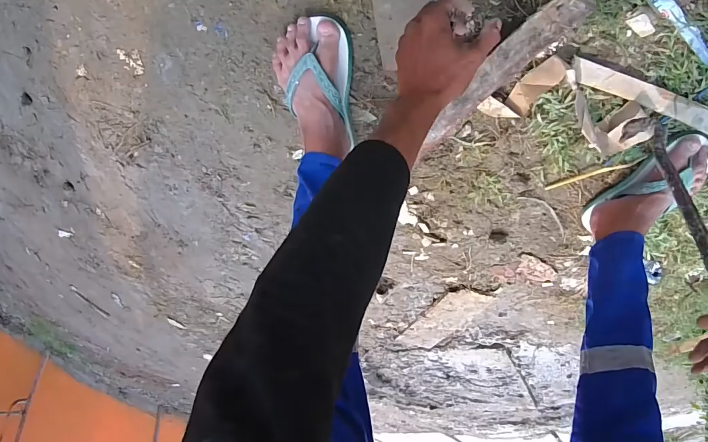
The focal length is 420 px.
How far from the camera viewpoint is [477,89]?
49.9 cm

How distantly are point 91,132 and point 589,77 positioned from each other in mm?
1078

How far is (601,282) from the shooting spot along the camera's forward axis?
20.50 inches

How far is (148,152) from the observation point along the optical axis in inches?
35.06

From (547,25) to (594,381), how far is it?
44.3cm

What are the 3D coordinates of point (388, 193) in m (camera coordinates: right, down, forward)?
(0.029, -0.023, 0.351)

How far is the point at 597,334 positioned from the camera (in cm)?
47.3

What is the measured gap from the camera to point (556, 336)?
1133mm

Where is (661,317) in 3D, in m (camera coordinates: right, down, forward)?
(0.801, 0.254, 0.855)

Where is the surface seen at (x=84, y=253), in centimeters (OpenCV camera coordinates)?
(-106.0, 10.6, 136.1)

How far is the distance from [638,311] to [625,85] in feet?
1.039

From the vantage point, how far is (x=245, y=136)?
2.504 ft

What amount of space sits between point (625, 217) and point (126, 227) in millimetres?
1307

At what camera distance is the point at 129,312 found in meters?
1.685

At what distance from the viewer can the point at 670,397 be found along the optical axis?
1.488 m

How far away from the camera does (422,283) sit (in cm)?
102.3
